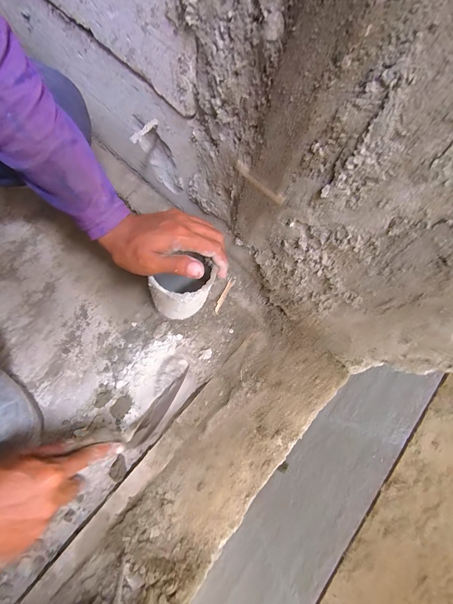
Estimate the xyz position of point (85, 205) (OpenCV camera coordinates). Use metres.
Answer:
(-0.154, -0.106, 0.304)

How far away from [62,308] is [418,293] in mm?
531

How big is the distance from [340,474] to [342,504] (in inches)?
6.58

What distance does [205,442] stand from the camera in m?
0.46

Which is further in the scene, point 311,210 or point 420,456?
point 420,456

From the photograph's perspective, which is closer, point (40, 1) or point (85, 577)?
point (40, 1)

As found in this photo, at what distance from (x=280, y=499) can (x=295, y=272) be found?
7.319 ft

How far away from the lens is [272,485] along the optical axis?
2.16m

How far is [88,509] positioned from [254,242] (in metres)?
0.47

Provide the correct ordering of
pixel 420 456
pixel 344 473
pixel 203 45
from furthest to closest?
pixel 344 473
pixel 420 456
pixel 203 45

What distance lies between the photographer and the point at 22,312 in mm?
490

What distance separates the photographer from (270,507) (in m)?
2.05

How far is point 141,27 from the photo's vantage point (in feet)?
0.84

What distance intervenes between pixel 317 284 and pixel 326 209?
0.13 metres

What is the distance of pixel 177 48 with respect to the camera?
0.25 meters

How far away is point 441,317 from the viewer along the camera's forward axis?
26.7cm

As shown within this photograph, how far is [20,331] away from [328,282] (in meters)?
0.51

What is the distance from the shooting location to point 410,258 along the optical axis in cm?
24.5

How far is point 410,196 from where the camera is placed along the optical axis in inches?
8.22

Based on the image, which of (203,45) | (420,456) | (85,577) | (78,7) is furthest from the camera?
(420,456)

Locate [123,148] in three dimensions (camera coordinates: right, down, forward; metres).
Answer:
(-0.173, -0.260, 0.467)

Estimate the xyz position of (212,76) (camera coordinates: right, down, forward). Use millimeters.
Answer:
(-12, -193, 237)
